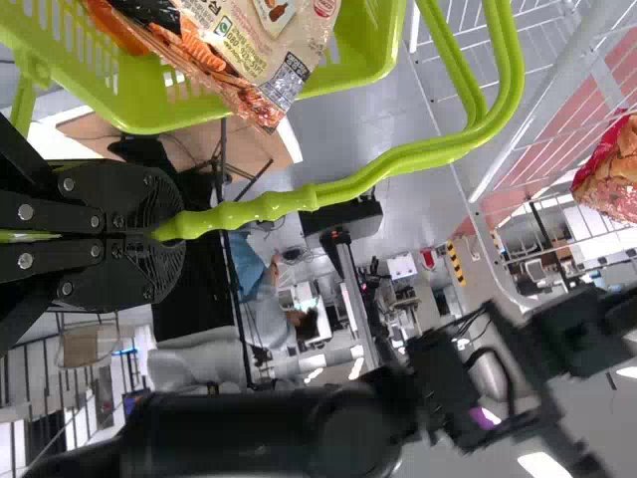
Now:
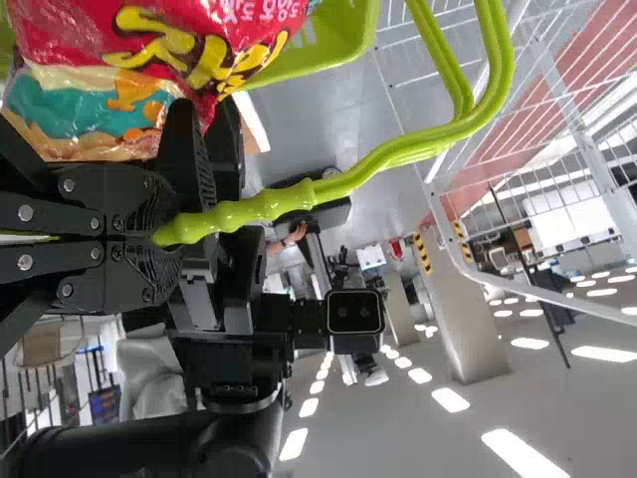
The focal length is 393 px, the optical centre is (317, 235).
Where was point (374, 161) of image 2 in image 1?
moved
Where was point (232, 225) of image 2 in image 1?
moved
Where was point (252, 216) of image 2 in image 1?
moved
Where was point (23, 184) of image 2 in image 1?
on the gripper
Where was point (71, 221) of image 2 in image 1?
on the gripper
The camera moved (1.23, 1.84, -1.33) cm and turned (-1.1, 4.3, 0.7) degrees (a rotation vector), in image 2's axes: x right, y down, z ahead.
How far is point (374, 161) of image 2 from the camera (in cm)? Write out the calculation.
Same point in image 1: it moved, so can't triangulate
Estimated depth ≈ 17.2 cm
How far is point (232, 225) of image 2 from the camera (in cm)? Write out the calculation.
Same point in image 1: it moved, so can't triangulate
Estimated depth ≈ 16.1 cm
